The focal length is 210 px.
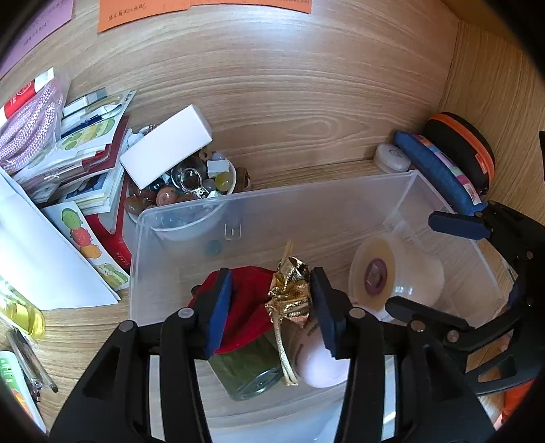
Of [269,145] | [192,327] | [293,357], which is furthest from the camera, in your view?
[269,145]

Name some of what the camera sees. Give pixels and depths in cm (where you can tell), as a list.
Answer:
- pink round case [317,361]: 8.8 cm
- clear plastic bin [341,211]
- green glass bottle [249,368]

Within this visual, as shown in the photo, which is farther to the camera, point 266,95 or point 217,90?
point 266,95

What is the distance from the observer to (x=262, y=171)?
26.8 cm

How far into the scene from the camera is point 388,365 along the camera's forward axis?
0.407 ft

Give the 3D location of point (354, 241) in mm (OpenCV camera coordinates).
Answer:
(86, 22, 208)

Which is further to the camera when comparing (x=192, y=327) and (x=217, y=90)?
(x=217, y=90)

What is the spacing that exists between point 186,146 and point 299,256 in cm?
13.6

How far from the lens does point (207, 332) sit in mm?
69

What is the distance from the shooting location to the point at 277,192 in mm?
145

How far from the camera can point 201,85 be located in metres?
0.17

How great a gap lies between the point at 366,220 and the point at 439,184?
15.7 cm

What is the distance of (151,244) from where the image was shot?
0.13m

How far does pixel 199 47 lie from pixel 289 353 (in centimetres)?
24.4

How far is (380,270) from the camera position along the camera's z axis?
12.6cm

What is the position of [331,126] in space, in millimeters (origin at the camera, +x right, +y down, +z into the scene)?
(79, -126, 255)

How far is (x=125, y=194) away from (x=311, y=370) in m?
0.19

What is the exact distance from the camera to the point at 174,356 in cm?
5.1
